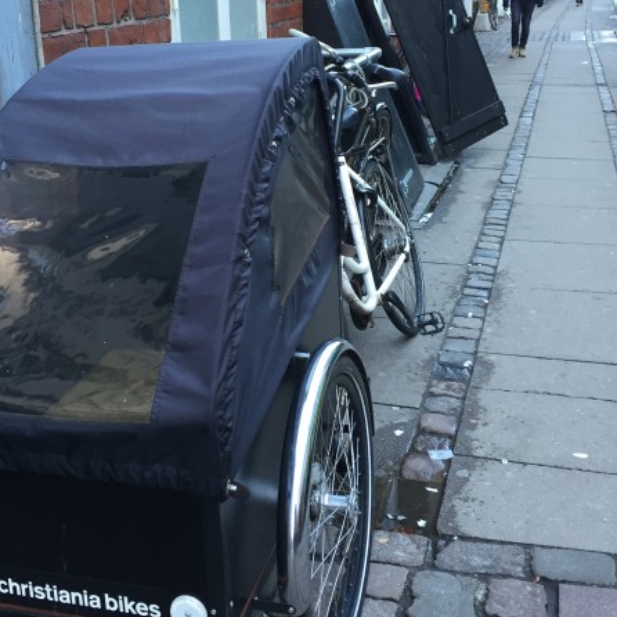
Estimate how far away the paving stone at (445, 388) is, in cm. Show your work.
Endpoints: (430, 387), (466, 391)
Real span ~ 14.7 cm
Apparent span = sqrt((466 - 430)**2 + (391 - 387)**2) = 36 px
Focal length ~ 940 px
Depth = focal length * real span / apparent span = 940 * 14.7 / 36 = 383.8 cm
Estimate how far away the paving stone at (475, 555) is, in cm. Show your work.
Endpoints: (437, 555), (526, 564)
Real span ~ 26.0 cm
Apparent span = sqrt((526 - 437)**2 + (564 - 555)**2) = 89 px
Depth = focal length * real span / apparent span = 940 * 26.0 / 89 = 274.6 cm
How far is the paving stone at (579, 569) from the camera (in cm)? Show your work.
Endpoints: (531, 564), (616, 570)
Real span ~ 24.0 cm
Apparent span = sqrt((616 - 531)**2 + (570 - 564)**2) = 85 px
Depth = focal length * real span / apparent span = 940 * 24.0 / 85 = 265.4 cm
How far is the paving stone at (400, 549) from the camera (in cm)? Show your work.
Endpoints: (372, 543), (428, 552)
Real span ~ 16.7 cm
Apparent span = sqrt((428 - 372)**2 + (552 - 543)**2) = 57 px
Depth = focal length * real span / apparent span = 940 * 16.7 / 57 = 275.4 cm
